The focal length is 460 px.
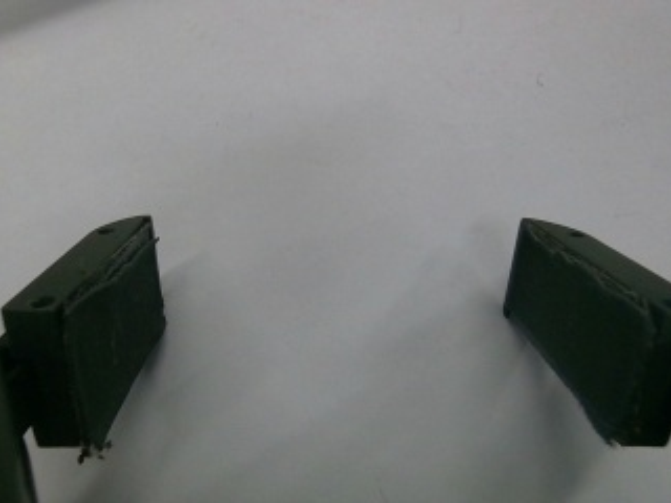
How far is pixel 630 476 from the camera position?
95 millimetres

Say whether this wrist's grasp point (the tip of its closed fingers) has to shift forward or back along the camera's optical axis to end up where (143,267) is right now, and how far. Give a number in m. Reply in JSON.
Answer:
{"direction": "back", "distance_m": 0.032}

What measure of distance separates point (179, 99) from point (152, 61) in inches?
0.76

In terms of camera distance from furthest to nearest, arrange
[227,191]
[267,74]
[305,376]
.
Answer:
[267,74]
[227,191]
[305,376]

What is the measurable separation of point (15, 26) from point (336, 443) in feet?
0.536

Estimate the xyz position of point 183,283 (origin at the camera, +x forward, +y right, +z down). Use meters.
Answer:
(0.106, -0.036, 0.008)

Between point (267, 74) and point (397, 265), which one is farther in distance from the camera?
point (267, 74)

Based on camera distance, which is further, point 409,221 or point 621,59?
point 621,59

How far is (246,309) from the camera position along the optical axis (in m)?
0.105

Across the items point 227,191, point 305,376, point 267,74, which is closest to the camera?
point 305,376

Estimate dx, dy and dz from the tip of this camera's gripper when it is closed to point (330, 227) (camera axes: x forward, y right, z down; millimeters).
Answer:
(5, -4, -8)

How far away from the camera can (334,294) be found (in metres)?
0.108

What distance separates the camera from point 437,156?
0.429ft

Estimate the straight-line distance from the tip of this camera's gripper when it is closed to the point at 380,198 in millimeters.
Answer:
21

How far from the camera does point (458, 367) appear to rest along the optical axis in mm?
103

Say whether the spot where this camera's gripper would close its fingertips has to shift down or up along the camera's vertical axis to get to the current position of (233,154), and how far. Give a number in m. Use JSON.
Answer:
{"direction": "up", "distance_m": 0.029}

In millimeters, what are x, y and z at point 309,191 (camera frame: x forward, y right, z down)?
(121, -7, -16)

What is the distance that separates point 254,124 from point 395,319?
0.226ft

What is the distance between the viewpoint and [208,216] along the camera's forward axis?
0.115 metres

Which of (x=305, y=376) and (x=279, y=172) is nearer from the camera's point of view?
(x=305, y=376)

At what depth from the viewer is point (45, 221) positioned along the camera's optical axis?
11.1 centimetres

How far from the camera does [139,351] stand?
0.265 feet

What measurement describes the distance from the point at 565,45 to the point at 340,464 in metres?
0.151

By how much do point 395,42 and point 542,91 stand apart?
0.049 metres

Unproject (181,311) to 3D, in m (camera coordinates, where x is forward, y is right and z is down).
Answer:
(0.103, -0.036, 0.014)

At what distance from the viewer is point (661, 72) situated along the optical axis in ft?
0.509
